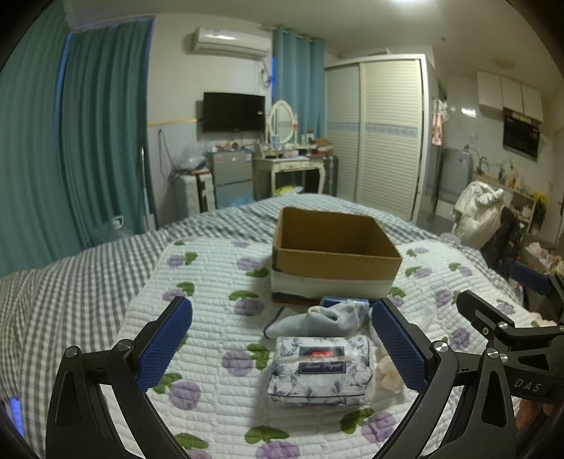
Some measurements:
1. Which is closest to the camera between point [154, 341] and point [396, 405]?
Point [154, 341].
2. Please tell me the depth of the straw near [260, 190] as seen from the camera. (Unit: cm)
I can't tell, because I don't see any straw.
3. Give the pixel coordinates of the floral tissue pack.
[319, 369]
